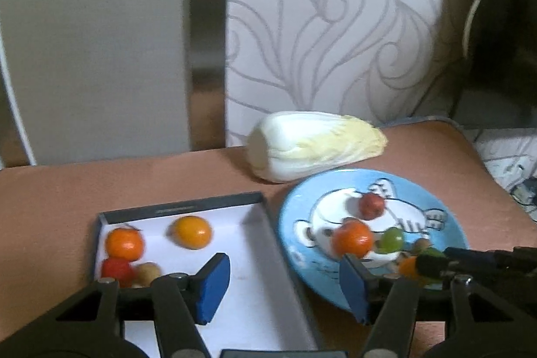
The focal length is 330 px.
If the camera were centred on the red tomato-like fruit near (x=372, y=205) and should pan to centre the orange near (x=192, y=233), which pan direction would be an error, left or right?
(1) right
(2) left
1
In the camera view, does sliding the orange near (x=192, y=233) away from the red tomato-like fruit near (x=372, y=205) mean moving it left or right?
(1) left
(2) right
1
